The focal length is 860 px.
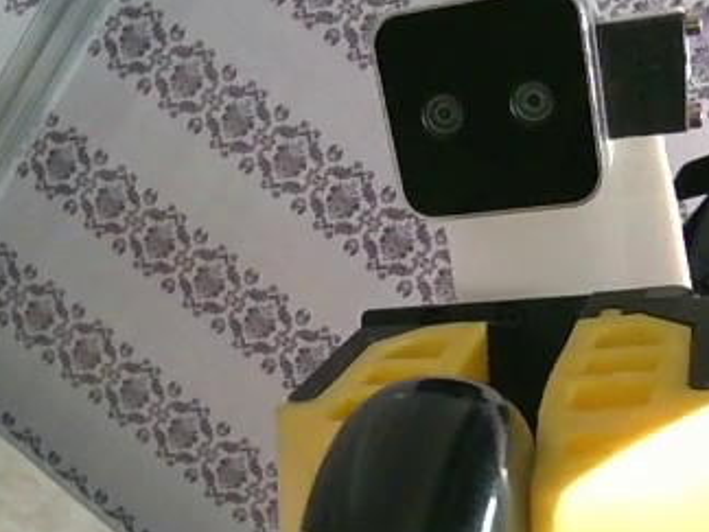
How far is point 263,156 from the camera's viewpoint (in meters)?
0.78

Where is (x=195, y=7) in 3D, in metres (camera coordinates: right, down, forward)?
(-0.137, -0.226, 0.793)

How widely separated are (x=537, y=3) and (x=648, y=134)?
0.04m

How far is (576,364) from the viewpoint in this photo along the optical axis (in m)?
0.13

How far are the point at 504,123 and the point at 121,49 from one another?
710 millimetres

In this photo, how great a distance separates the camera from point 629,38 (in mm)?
166

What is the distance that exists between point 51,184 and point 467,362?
768 mm

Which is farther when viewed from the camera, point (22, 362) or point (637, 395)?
point (22, 362)

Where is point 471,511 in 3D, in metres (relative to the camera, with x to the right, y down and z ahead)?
(0.011, 0.024, 0.082)

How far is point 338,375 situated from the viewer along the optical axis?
0.14 m

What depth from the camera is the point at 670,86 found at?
166 mm

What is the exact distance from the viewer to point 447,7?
0.17 m

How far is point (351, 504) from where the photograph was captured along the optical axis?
84 mm

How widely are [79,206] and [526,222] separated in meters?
0.72

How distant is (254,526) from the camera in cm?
80.6

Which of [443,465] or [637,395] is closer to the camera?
[443,465]

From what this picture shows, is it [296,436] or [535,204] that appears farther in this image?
[535,204]

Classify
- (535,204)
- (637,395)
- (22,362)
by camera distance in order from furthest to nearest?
(22,362) → (535,204) → (637,395)

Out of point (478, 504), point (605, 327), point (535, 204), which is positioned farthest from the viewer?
point (535, 204)

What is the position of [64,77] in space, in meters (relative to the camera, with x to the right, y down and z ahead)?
(-0.261, -0.170, 0.831)

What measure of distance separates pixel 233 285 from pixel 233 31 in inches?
8.78

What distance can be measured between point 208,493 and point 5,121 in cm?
38.8

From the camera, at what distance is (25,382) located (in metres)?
0.87
